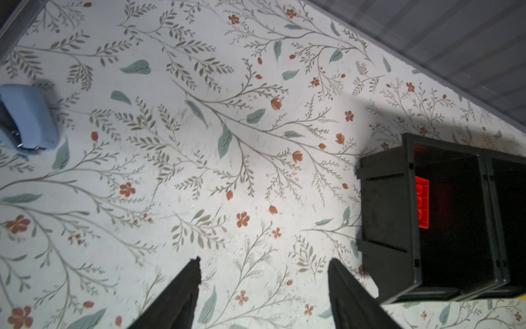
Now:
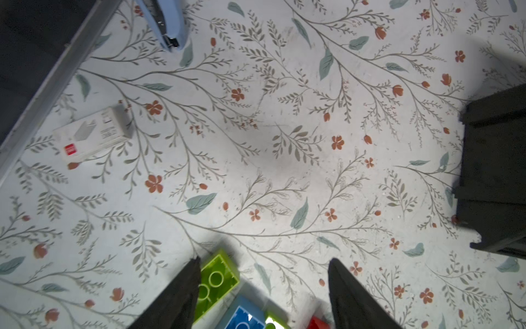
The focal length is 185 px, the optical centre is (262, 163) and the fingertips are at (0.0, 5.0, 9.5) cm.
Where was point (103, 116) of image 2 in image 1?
out of view
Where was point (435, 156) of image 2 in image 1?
[338, 212]
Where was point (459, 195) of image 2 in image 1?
[362, 246]
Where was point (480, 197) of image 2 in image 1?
[380, 243]
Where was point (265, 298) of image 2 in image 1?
out of view
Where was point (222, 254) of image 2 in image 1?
out of view
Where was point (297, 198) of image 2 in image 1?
[203, 289]
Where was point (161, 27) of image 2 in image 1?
[14, 138]
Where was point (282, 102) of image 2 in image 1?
[180, 189]
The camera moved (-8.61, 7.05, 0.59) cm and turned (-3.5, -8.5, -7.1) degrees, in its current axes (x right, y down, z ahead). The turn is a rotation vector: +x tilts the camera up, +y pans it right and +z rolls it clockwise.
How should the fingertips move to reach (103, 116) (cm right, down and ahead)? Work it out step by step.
Match in image 1: out of view, so can't triangulate
Depth ≈ 17.6 cm
Right of the camera ≈ -15.2 cm
Down from the camera ≈ -4.3 cm
Offset = (right, down, depth) - fingertips = (-15.2, -4.3, 17.6) - (0.0, 5.0, 9.5) = (-15.2, -9.3, 8.1) cm
Between the fingers? no
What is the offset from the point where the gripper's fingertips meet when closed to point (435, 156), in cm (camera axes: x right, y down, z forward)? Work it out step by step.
Match in image 1: (338, 212)
Lens distortion: small
Without the rotation = (338, 212) rotated by (3.5, 8.5, 7.1) degrees = (364, 214)
Parallax in x = 364 - 435 = -71 px
Pixels from centre = 364 - 262 = 102 px
Depth = (focal length · move right - pixels from centre · move ahead) / parallax = (185 · (-8.61) - 102 · 0.59) / (-71) = (-1592.85 - 60.18) / (-71) = -1653.03 / (-71) = 23.3 cm
Right of the camera = (x - centre x) · depth / focal length = (435 - 262) · 23.3 / 185 = 21.8 cm
Down from the camera = (y - centre y) · depth / focal length = (156 - 163) · 23.3 / 185 = -0.9 cm
Offset = (right, down, depth) - fingertips = (21.8, -0.9, 23.3) - (0.0, 5.0, 9.5) = (21.8, -5.9, 13.8) cm
Between the fingers? no
